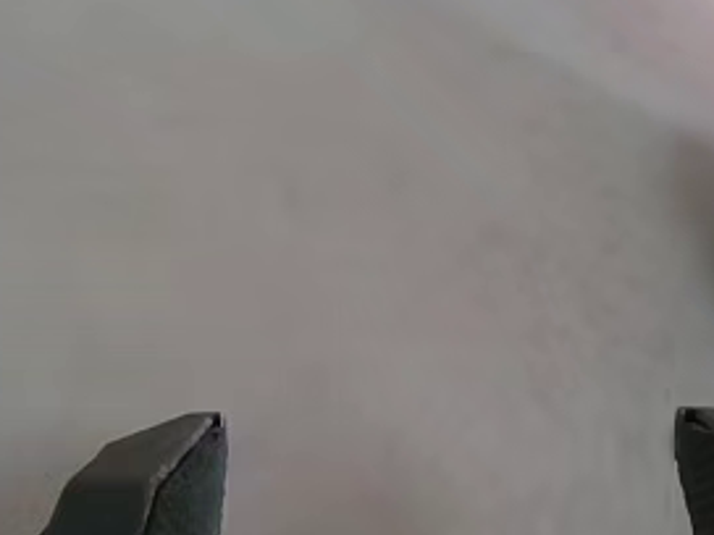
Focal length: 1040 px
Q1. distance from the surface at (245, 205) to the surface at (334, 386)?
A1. 1.2 inches

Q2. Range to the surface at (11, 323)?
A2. 4.7 inches

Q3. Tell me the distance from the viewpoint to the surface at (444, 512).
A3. 5.0 inches

